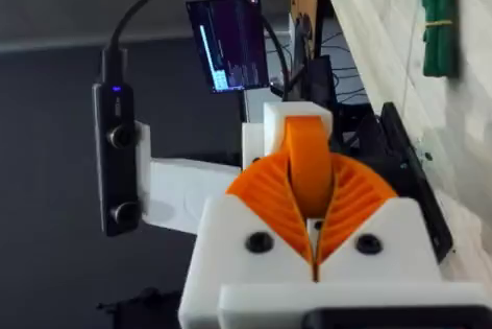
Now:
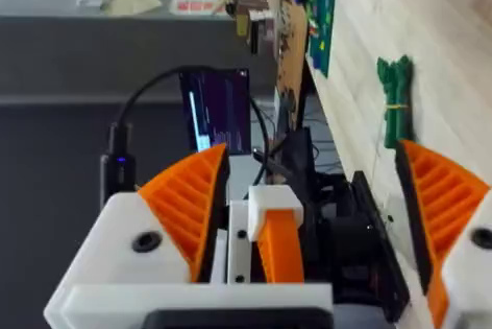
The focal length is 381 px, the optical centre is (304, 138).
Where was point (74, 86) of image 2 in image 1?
[83, 27]
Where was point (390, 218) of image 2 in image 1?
[428, 156]
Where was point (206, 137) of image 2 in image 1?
[222, 72]
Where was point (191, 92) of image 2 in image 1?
[201, 25]
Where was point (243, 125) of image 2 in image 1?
[258, 57]
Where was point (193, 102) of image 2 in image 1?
[204, 36]
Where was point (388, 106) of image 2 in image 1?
[427, 23]
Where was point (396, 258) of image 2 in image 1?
[436, 200]
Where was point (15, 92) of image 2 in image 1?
[26, 38]
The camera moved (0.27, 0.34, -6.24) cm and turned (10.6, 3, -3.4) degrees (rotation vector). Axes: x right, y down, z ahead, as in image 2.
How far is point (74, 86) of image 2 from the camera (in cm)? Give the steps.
In image 1: (83, 27)
Lens distortion: small
Without the rotation = (83, 27) rotated by (-10.6, -3, 3.4) degrees = (70, 85)
Disparity in x = 70 - 74 = -4 px, too small to triangulate
Depth by eye ~ 334.1 cm
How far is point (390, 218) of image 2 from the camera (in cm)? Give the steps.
In image 1: (428, 156)
Lens distortion: small
Without the rotation = (428, 156) rotated by (-10.6, -3, 3.4) degrees = (406, 234)
Disparity in x = 406 - 390 = 16 px
Pixels from centre = 406 - 304 = 102 px
Depth = (focal length * move right - pixels from centre * move ahead) / disparity = (381 * 0.27 - 102 * (-6.24)) / 16 = (102.87 - (-636.48)) / 16 = 739.35 / 16 = 46.2 cm
